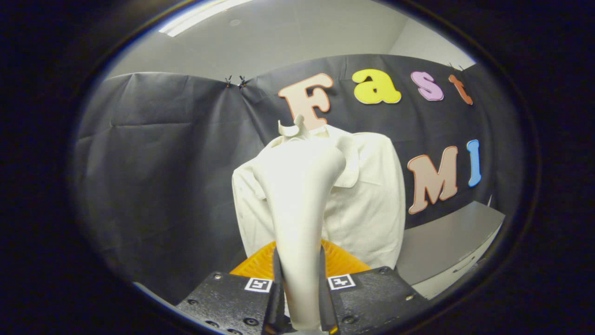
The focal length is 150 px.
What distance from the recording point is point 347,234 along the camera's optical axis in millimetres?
259

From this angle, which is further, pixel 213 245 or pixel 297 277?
pixel 213 245

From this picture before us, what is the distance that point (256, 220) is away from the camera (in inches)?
12.65

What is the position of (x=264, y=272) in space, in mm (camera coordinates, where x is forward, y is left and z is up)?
(74, 25, -77)

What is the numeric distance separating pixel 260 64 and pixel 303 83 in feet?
1.448

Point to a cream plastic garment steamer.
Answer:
(300,195)

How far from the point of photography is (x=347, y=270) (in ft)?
0.240

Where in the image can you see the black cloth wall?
(157, 177)

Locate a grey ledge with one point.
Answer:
(446, 242)

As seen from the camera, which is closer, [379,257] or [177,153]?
[379,257]

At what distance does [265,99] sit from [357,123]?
1.658 feet

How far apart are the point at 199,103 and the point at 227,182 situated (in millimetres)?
419

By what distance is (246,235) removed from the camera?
1.092 ft

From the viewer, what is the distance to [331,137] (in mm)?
278

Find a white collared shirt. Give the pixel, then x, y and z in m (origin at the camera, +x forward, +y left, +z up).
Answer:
(372,204), at (0.255, -0.134, -0.074)

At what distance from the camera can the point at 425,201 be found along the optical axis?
515mm

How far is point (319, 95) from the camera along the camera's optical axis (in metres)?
0.631

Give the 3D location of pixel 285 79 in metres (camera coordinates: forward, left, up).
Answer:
(0.682, 0.090, 0.581)

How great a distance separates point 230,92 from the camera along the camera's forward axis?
2.140ft

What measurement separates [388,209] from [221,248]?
1.808ft

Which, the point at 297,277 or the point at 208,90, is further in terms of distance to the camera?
the point at 208,90
